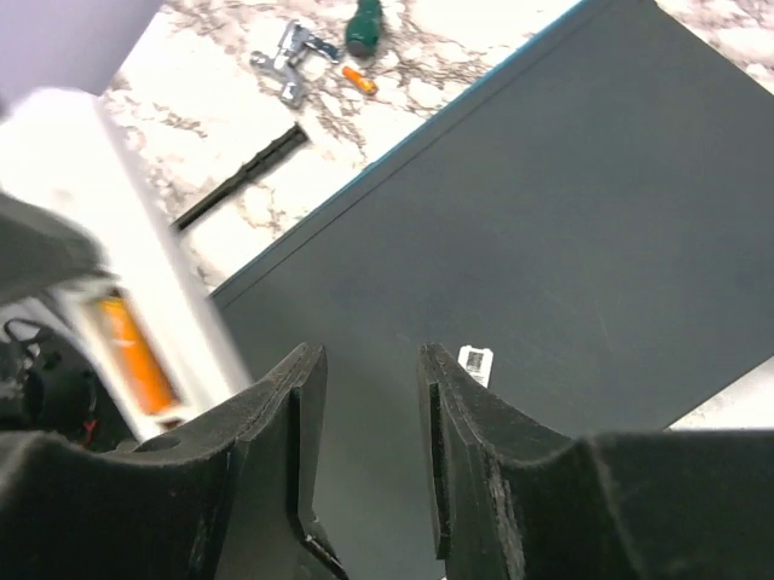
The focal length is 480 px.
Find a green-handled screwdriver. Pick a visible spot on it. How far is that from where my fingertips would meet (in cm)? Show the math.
Where the fingertips would meet: at (370, 355), depth ≈ 14.9 cm
Green-handled screwdriver: at (364, 29), depth ≈ 45.5 cm
Ahead = object depth − fingertip depth = 45.5 − 14.9 = 30.6 cm
Right of the fingertips ≈ -1.9 cm
Down from the fingertips ≈ -27.4 cm
Straight-line distance = √(ahead² + right² + down²) = √(30.6² + (-1.9)² + (-27.4)²) = 41.1 cm
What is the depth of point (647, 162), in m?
0.340
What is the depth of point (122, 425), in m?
0.454
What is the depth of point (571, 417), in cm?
31.7
